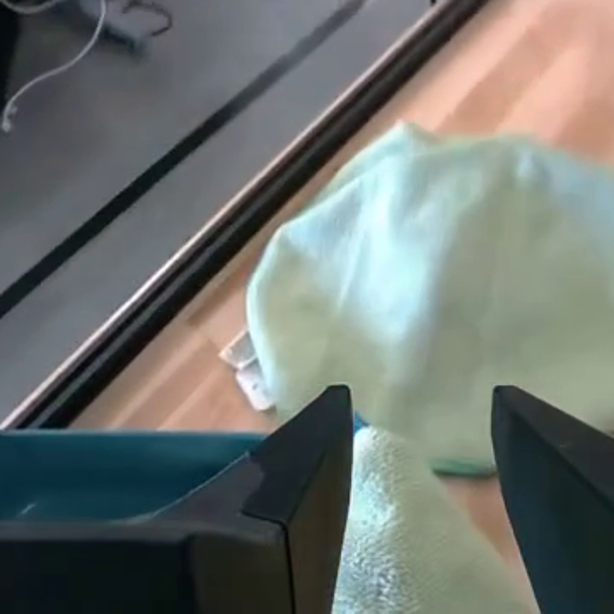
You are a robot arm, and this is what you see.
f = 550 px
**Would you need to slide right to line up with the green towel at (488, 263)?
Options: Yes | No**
Yes

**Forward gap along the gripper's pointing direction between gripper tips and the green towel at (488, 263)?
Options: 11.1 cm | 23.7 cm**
23.7 cm

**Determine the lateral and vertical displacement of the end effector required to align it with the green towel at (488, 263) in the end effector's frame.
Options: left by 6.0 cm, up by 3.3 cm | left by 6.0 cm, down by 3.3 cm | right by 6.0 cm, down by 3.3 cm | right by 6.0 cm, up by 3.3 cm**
right by 6.0 cm, down by 3.3 cm

